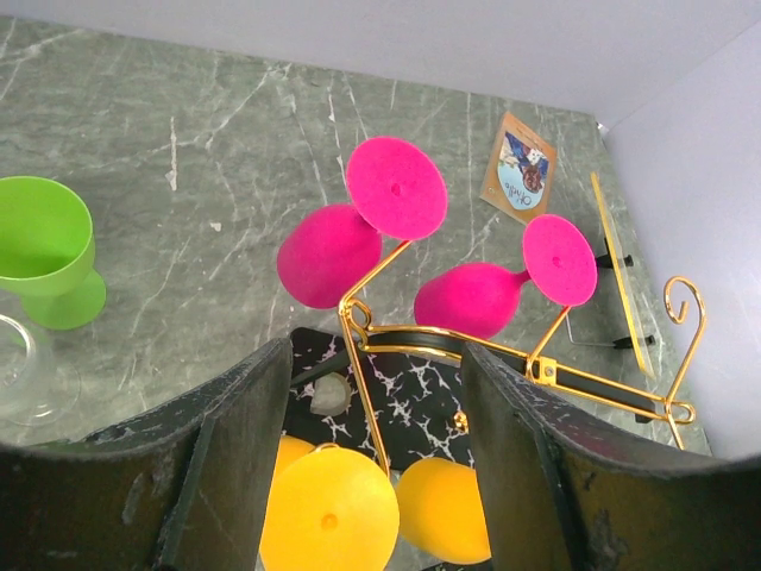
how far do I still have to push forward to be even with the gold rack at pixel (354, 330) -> The fingertips would come level with the gold rack at pixel (354, 330) after a forward move of 87mm.
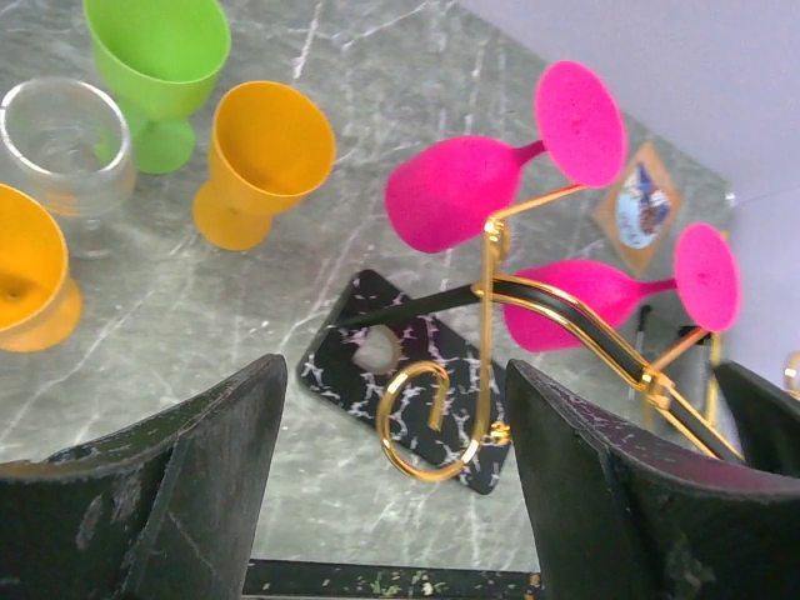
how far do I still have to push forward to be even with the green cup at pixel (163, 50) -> The fingertips would come level with the green cup at pixel (163, 50) after a forward move of 296mm.
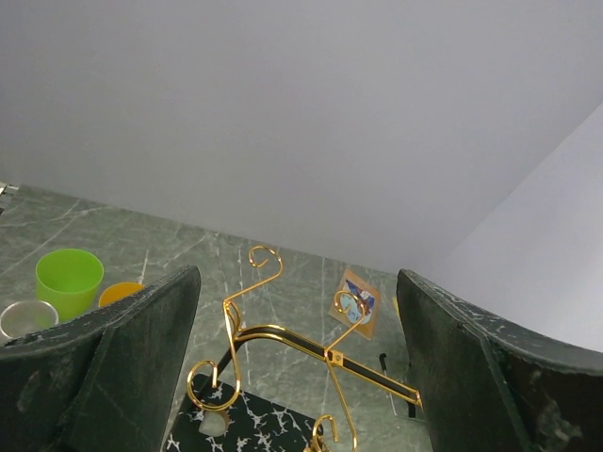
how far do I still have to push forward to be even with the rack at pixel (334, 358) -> The fingertips would come level with the rack at pixel (334, 358) after a forward move of 97mm.
